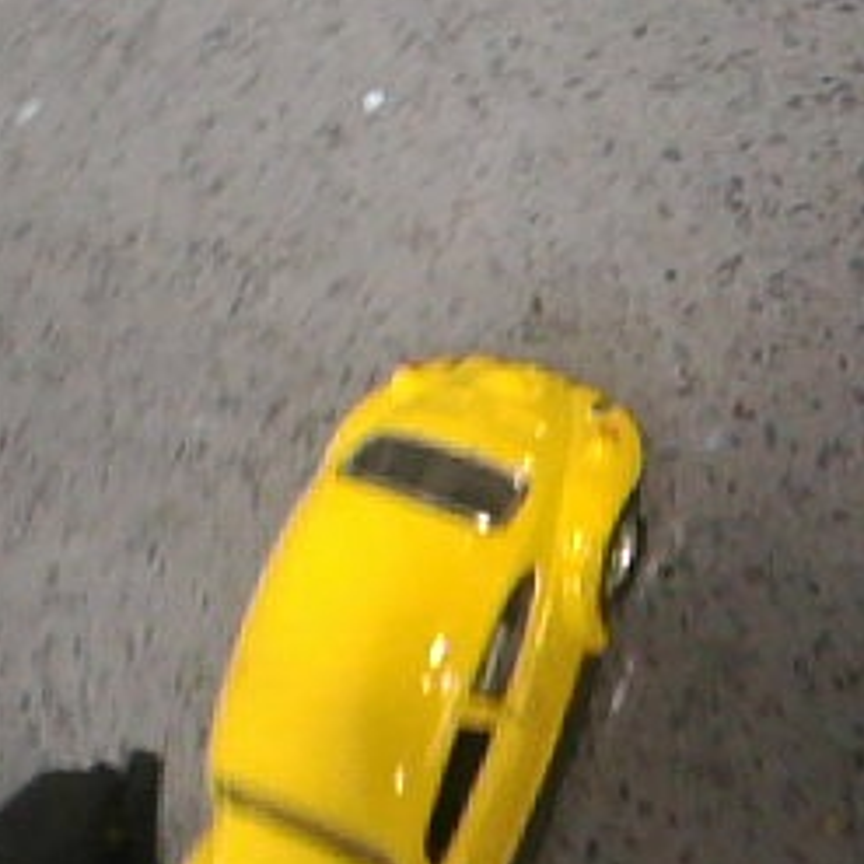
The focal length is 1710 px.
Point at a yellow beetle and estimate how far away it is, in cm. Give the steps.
Pixel: (459, 547)
Endpoints: (233, 667), (546, 766)
Size in the image = sqrt((546 - 233)**2 + (766 - 667)**2) = 328 px
True size ~ 4.7 cm
Depth = focal length * true size / size in the image = 1710 * 4.7 / 328 = 24.5 cm
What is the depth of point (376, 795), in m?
0.228
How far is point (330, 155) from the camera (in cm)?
29.1
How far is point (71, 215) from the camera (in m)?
0.310
